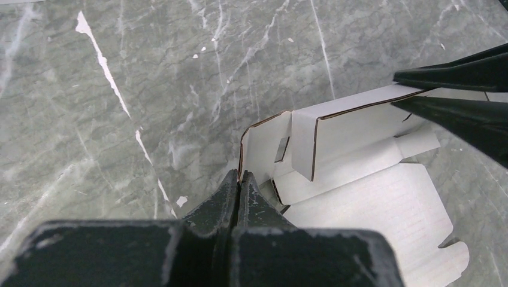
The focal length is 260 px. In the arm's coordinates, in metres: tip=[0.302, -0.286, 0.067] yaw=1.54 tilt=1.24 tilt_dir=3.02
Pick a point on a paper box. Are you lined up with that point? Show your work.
Paper box: at (329, 186)
Where the gripper would land if it went straight down: (229, 190)
Gap right in the image ≈ 0.082 m
Gap up in the image ≈ 0.006 m
Image right, in the arm's axes = (cos(yaw), sin(yaw)) = (cos(1.54), sin(1.54)) = (0.031, 1.000)
Image up, in the arm's axes = (-sin(yaw), cos(yaw)) = (-1.000, 0.031)
Move = gap right · image right + gap up · image up = 0.082 · (0.031, 1.000) + 0.006 · (-1.000, 0.031) = (-0.003, 0.082) m
New position = tip + move = (0.302, -0.286) + (-0.003, 0.082) = (0.299, -0.204) m
Length of the move = √((-0.003)² + 0.082²) = 0.082 m
Lined up (within 0.02 m)? 0.082 ≥ 0.02, so no
